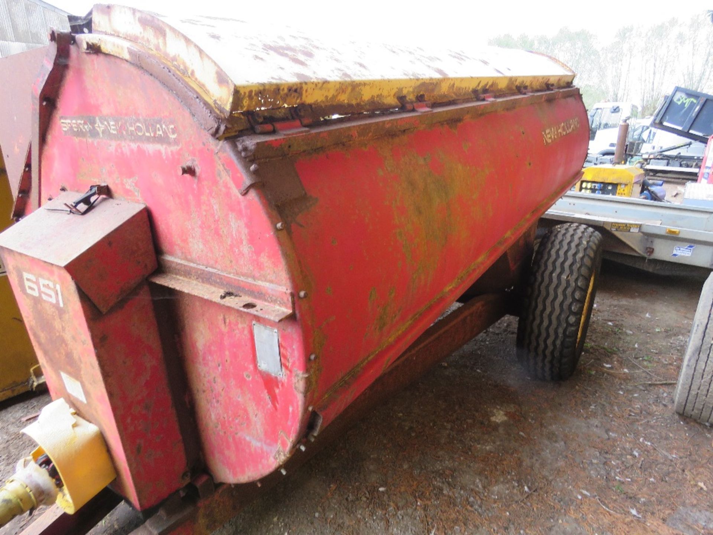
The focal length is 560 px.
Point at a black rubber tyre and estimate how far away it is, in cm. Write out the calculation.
Position in the image: (558, 300)
Edge pixels: (541, 379), (575, 223)
Apparent span = sqrt((575 - 541)^2 + (379 - 223)^2) = 160 px
Physical span: about 91.0 cm
Distance = focal length * physical span / apparent span = 560 * 91.0 / 160 = 318.5 cm
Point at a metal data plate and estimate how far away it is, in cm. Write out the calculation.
Position in the image: (267, 349)
Edge pixels: (259, 323), (274, 374)
Apparent span = sqrt((274 - 259)^2 + (374 - 323)^2) = 53 px
Physical span: about 15.8 cm
Distance = focal length * physical span / apparent span = 560 * 15.8 / 53 = 166.9 cm
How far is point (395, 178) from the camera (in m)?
1.946
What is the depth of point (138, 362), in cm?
182.4
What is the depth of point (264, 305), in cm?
158.0
